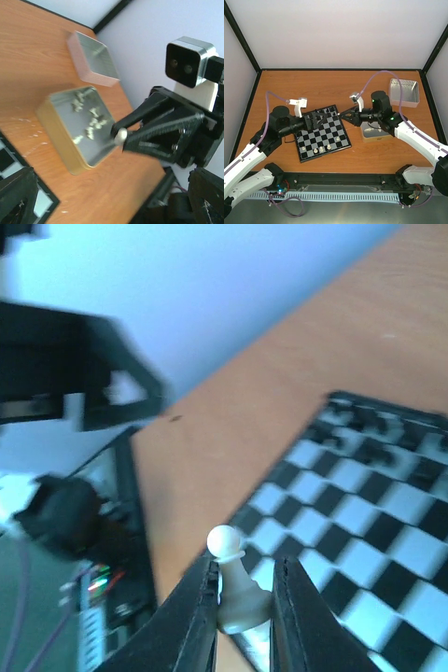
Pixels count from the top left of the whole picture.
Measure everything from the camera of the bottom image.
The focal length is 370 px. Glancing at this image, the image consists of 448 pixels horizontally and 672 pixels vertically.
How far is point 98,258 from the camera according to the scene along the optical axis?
572 millimetres

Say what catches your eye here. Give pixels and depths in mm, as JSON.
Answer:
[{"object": "pawn", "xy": [231, 582], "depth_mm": 88}]

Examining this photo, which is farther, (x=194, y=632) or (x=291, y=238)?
(x=291, y=238)

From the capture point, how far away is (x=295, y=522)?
357 millimetres

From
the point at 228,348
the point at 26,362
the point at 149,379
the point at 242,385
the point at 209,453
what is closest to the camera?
the point at 149,379

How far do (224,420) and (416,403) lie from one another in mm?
276

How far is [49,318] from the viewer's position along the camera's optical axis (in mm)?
189

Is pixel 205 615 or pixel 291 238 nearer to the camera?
pixel 205 615

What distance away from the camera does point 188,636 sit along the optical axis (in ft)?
0.19

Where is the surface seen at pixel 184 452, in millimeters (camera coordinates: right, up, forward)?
(-61, -7, 574)

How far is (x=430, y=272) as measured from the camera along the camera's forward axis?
1.604 ft

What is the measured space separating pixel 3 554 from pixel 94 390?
68.6 cm

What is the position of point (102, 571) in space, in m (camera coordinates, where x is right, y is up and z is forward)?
(-0.165, -0.168, 0.503)

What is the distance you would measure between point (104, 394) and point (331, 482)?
241 mm

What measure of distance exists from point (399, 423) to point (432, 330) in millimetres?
156

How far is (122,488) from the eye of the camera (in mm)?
608

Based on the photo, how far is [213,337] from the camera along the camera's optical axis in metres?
0.69

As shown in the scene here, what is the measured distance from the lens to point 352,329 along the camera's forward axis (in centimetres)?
51.5
